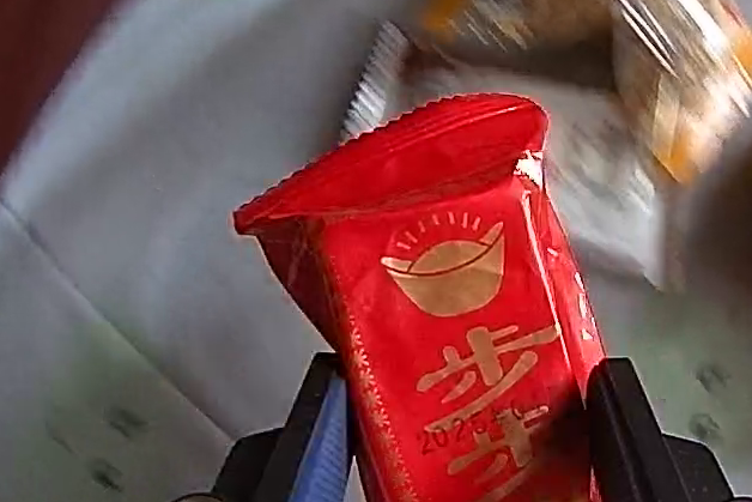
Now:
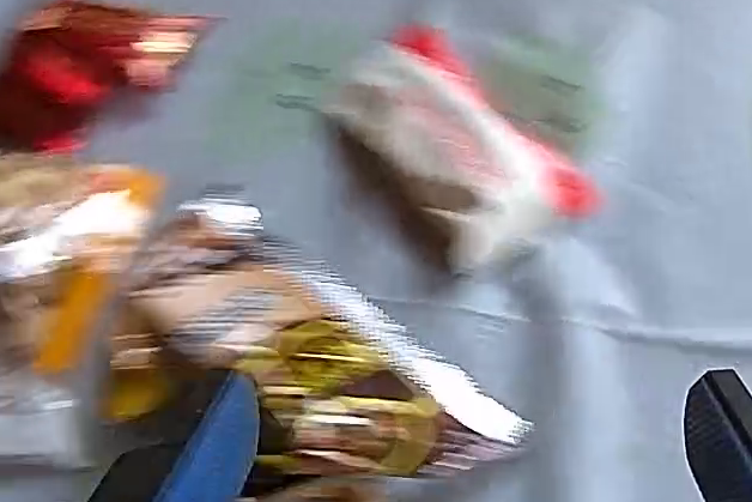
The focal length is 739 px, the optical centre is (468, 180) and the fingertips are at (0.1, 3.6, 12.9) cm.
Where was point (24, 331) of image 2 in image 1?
[661, 120]
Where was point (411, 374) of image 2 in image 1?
out of view
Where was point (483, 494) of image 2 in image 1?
out of view
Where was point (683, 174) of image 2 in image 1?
out of view
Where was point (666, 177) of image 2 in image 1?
out of view
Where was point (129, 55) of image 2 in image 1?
out of view
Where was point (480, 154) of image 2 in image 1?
out of view
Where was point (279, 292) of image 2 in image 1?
out of view
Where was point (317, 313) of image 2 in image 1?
out of view
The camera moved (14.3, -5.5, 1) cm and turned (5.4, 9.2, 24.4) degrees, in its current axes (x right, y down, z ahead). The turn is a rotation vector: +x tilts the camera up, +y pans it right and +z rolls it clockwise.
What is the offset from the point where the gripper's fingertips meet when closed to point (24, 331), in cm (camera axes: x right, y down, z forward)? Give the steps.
In image 1: (661, 120)
Lens distortion: too large to triangulate
Estimated depth ≈ 18.7 cm
Right of the camera ≈ -13.2 cm
Down from the camera ≈ 4.5 cm
From the fingertips = (right, down, depth) - fingertips = (-13.2, 4.5, 18.7) - (0.1, 3.6, 12.9) = (-13.3, 0.9, 5.8) cm
Between the fingers? no
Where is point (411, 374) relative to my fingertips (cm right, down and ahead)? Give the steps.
In image 1: out of view, so can't triangulate
Estimated depth ≈ 18.3 cm
Right of the camera = (x - centre x) × depth / focal length = (411 - 468) × 18.3 / 739 = -1.4 cm
Down from the camera = (y - centre y) × depth / focal length = (374 - 180) × 18.3 / 739 = 4.8 cm
From the fingertips = (right, down, depth) - fingertips = (-1.4, 4.8, 18.3) - (0.1, 3.6, 12.9) = (-1.5, 1.2, 5.4) cm
Between the fingers? no
